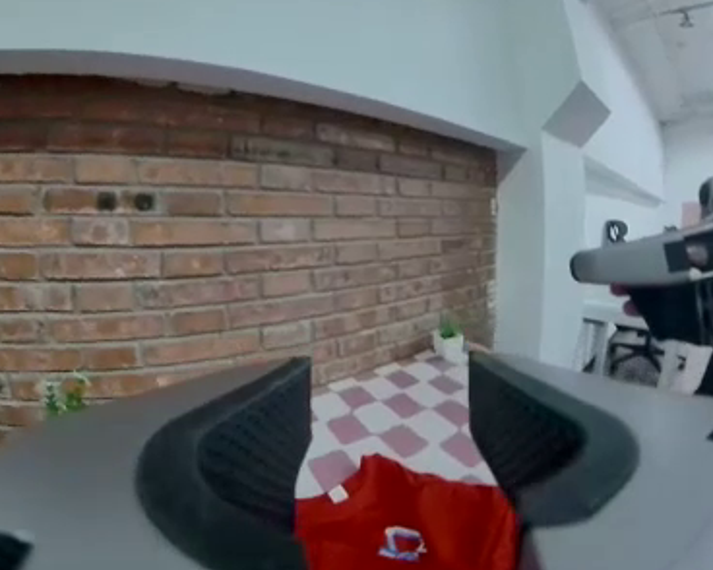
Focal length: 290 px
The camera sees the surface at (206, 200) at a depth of 0.54 meters.
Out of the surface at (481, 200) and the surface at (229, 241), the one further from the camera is the surface at (481, 200).
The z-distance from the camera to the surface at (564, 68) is 0.62 meters.
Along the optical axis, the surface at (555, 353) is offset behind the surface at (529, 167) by 0.16 meters.
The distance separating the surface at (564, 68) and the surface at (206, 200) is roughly 1.10 meters.
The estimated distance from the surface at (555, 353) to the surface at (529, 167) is 0.72 meters.
